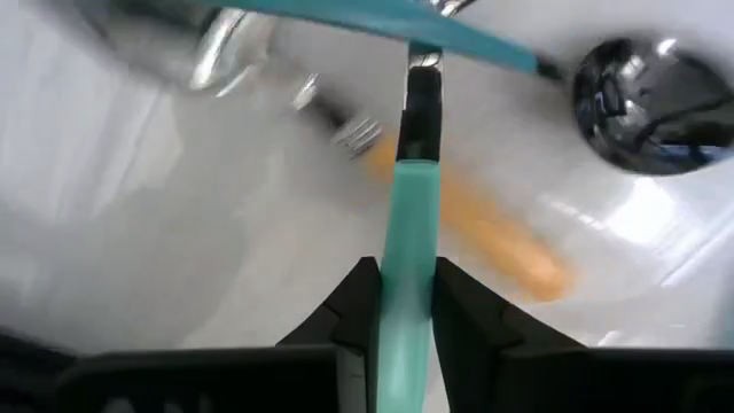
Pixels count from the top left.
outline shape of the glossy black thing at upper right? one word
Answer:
Round
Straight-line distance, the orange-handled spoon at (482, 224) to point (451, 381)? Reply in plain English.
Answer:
Going straight from the orange-handled spoon at (482, 224) to point (451, 381) covers 7.6 cm.
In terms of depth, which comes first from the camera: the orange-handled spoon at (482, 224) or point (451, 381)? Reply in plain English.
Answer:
Of the orange-handled spoon at (482, 224) and point (451, 381), the one in front from the camera's view is point (451, 381).
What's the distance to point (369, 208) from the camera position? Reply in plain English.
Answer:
From the lens, point (369, 208) is about 13.7 cm away.
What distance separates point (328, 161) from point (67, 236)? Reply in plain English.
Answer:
From point (328, 161) to point (67, 236) it is 9.5 cm.
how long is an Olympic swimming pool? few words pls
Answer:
50 metres
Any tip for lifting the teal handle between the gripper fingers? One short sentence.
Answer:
Lift it slowly, since another teal-handled item crosses its upper end and could snag.
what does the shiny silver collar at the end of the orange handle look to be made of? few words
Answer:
Shiny metal
